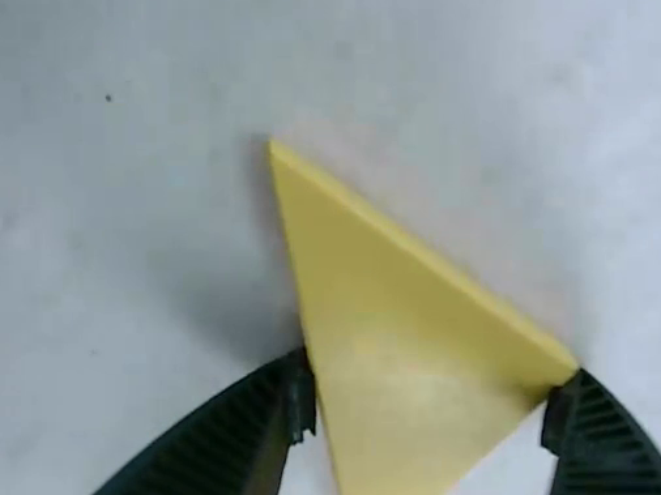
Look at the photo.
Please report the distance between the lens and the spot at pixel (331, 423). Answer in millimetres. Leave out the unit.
119

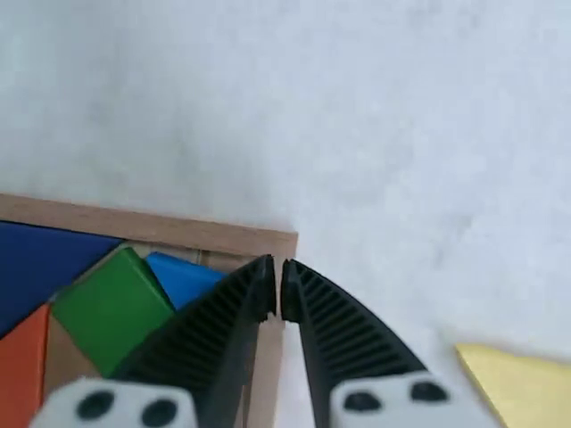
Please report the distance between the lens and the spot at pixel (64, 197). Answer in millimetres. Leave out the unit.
148

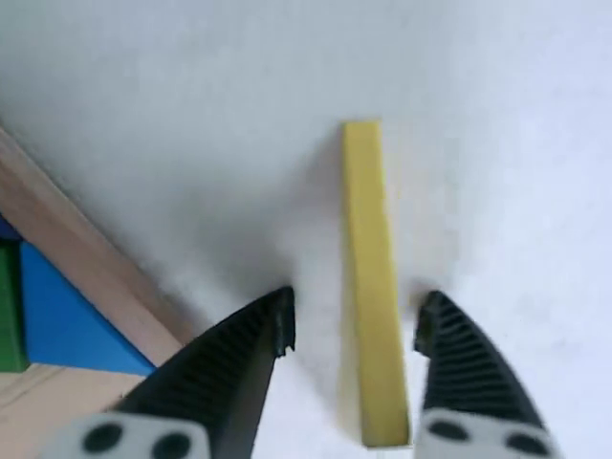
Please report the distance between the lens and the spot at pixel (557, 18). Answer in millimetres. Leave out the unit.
77

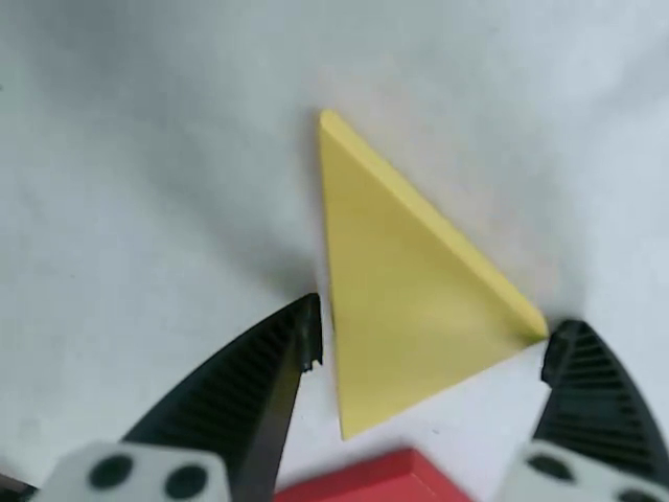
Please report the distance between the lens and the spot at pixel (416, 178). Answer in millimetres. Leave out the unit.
105

